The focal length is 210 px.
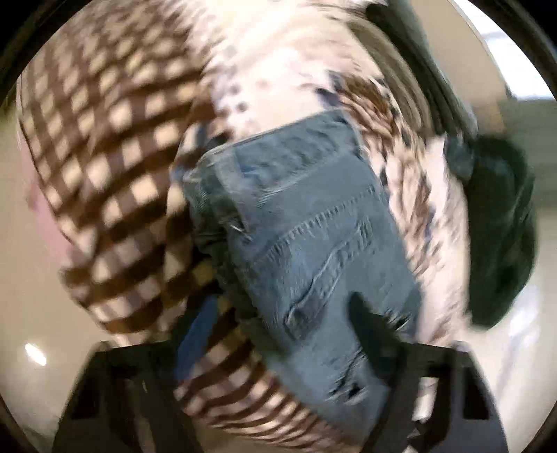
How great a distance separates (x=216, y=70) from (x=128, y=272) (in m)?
0.185

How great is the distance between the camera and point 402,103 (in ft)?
1.018

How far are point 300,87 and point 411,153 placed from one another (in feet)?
0.850

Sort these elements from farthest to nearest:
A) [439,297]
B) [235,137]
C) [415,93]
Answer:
[439,297]
[415,93]
[235,137]

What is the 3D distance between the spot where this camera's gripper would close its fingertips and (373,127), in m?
0.277

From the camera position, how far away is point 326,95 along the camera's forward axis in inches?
8.66

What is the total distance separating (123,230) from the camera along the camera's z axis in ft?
0.371

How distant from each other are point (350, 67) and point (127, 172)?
348 millimetres

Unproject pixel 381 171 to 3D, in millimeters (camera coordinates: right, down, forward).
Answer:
(141, -95, 268)

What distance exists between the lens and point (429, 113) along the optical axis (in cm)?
30.9

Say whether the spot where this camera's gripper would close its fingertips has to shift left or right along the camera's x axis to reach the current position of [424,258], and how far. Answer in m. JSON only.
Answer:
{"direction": "right", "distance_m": 0.280}

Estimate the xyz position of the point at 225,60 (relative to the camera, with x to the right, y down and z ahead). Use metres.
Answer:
(-0.054, -0.172, 0.146)

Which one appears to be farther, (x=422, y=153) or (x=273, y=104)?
(x=422, y=153)

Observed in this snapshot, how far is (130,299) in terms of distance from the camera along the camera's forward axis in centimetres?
11.5

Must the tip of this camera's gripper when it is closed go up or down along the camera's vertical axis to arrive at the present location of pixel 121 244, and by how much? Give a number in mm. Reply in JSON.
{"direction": "up", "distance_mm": 32}

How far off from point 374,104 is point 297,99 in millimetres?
169

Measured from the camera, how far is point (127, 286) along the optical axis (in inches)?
4.50

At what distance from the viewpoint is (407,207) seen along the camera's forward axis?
12.13 inches

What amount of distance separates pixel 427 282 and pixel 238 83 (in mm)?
468

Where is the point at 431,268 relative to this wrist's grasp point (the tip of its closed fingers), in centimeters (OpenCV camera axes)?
(32.2, 2.7, 24.5)

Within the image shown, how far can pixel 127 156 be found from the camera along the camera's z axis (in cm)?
11.1

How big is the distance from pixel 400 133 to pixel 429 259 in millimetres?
259

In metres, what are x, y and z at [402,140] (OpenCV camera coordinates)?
(0.218, -0.178, 0.311)

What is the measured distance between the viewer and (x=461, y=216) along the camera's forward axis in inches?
21.49

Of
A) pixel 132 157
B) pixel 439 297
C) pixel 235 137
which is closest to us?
pixel 132 157

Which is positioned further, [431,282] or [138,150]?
[431,282]

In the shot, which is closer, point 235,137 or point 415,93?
point 235,137
